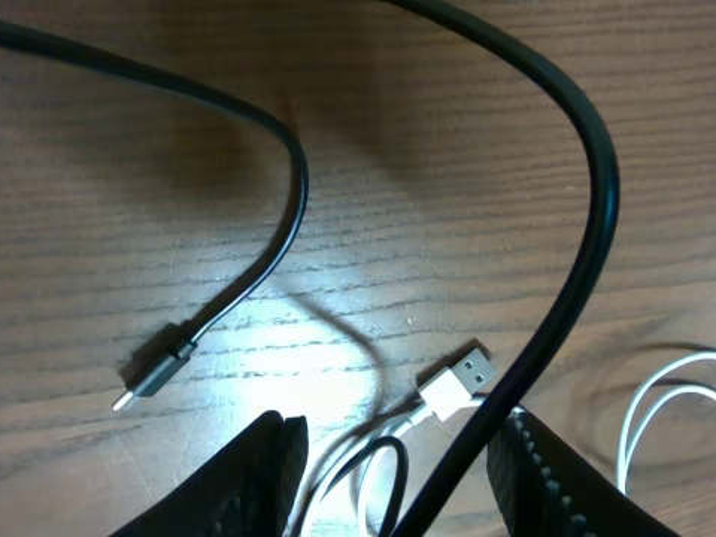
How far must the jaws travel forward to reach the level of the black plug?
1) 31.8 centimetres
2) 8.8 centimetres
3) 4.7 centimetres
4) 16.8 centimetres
3)
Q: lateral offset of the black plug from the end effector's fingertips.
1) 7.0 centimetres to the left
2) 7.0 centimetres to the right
1)
